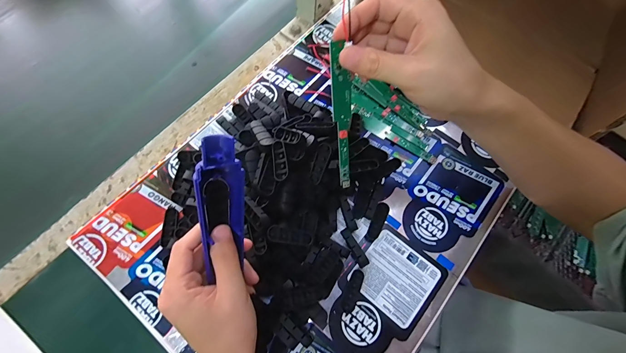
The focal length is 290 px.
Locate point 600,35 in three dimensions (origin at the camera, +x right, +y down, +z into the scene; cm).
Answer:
(53.7, -26.4, 54.2)

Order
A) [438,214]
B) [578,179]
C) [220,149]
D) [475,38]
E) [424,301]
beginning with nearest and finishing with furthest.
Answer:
[220,149] → [578,179] → [424,301] → [438,214] → [475,38]

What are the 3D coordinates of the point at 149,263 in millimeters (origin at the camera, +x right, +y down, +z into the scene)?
(-191, 101, 338)

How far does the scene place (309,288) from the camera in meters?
0.310

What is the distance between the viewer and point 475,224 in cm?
36.2

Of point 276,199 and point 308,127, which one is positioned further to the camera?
point 308,127

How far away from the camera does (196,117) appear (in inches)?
16.46

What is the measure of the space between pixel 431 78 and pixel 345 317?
0.261m

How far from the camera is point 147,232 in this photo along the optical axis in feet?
1.148

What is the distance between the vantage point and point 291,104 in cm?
39.7

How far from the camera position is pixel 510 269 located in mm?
673

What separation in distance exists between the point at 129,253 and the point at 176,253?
14.4 cm

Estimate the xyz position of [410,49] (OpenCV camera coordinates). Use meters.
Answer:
(0.078, -0.102, 0.233)

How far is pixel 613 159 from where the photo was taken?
11.28 inches

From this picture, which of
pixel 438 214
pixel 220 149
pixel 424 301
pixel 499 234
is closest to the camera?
pixel 220 149

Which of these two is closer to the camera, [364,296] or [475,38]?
[364,296]

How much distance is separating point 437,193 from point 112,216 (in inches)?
15.92

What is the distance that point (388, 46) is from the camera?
26.2cm

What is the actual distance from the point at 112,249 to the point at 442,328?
47.4cm

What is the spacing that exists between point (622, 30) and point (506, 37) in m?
0.196

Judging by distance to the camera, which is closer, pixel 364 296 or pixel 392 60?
pixel 392 60

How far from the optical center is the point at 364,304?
330 millimetres
